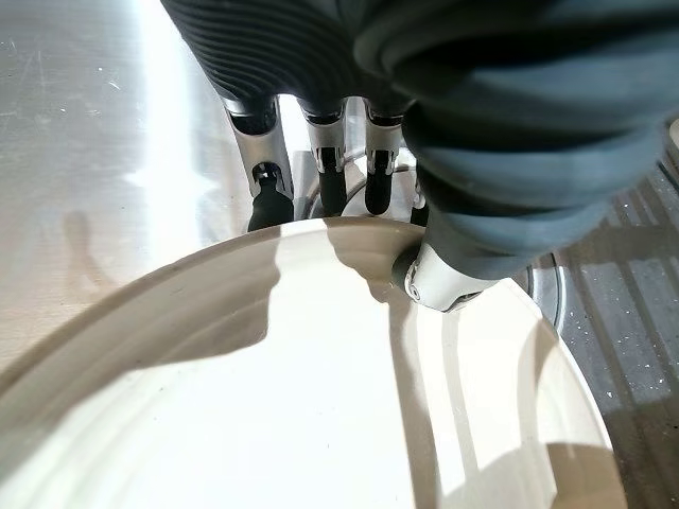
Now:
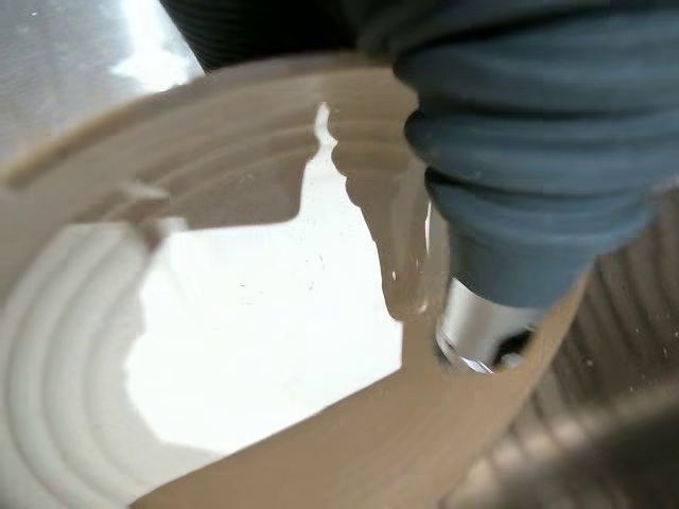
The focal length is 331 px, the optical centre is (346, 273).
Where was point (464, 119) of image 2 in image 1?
on the gripper
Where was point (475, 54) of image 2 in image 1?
on the gripper
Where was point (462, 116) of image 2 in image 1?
on the gripper
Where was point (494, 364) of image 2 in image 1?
on the gripper
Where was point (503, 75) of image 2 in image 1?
on the gripper
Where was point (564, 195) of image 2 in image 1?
on the gripper
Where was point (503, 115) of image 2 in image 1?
on the gripper
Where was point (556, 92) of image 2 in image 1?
on the gripper
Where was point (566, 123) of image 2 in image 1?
on the gripper
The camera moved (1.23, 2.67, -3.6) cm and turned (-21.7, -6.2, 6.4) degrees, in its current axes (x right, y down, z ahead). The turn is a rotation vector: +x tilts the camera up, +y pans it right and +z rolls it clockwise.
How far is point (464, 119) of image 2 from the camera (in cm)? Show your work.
Same point in image 1: it moves with the camera, so can't triangulate
Estimated depth ≈ 5.6 cm
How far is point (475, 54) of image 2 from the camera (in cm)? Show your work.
Same point in image 1: it moves with the camera, so can't triangulate
Estimated depth ≈ 4.8 cm
